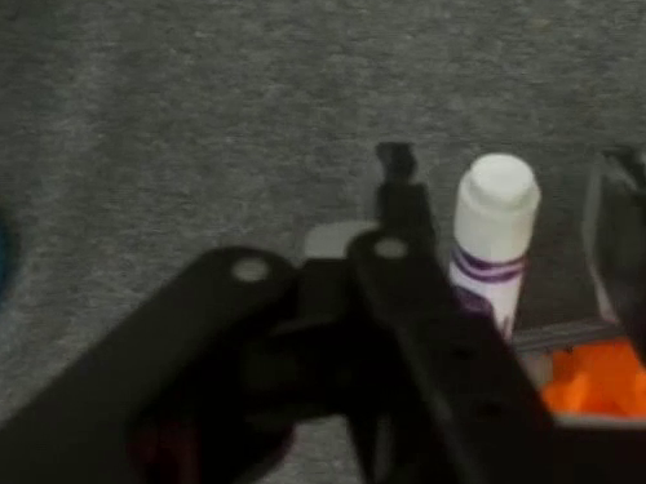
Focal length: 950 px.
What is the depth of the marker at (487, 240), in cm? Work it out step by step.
True size ≈ 1.4 cm
Edge pixels: (454, 234), (526, 249)
Size in pixels = sqrt((526 - 454)^2 + (249 - 234)^2) = 74 px
Depth = focal length * true size / size in pixels = 950 * 1.4 / 74 = 18.0 cm
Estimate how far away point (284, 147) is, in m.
0.306
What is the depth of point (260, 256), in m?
0.121
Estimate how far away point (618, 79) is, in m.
0.320
